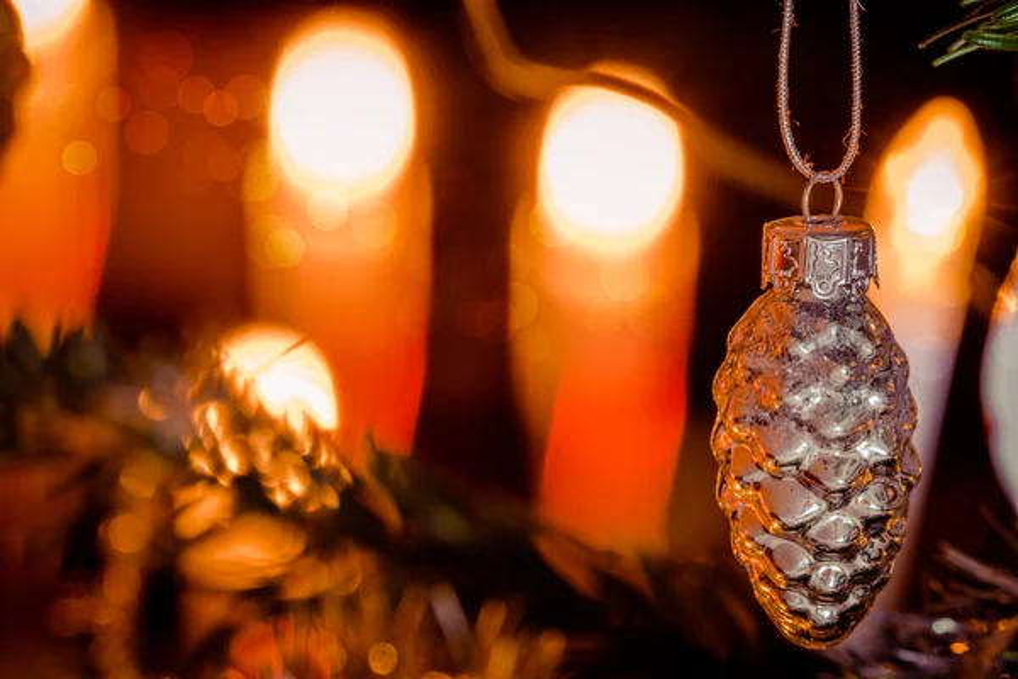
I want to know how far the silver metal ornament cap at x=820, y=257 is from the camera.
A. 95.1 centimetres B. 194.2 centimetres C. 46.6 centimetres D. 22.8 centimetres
D. 22.8 centimetres

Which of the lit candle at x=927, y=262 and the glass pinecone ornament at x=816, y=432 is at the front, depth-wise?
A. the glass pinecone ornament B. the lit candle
A. the glass pinecone ornament

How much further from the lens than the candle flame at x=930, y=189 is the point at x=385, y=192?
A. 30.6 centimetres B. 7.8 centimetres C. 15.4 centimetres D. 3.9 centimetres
C. 15.4 centimetres

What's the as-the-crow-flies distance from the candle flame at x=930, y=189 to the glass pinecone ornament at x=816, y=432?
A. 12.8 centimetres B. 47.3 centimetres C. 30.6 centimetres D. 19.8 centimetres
A. 12.8 centimetres

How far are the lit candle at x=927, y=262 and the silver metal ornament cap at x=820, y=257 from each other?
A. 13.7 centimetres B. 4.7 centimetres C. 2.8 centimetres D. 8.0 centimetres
A. 13.7 centimetres

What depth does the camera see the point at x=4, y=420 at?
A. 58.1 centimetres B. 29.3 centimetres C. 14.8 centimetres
B. 29.3 centimetres

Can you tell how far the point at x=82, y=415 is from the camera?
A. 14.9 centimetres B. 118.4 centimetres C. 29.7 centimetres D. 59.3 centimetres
C. 29.7 centimetres

